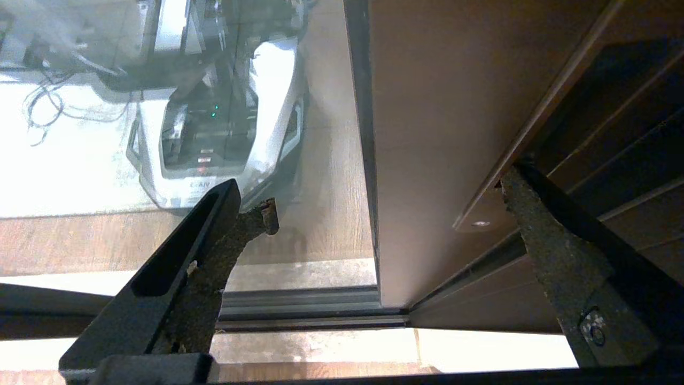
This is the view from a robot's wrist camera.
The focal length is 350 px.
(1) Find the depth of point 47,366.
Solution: 101.4 centimetres
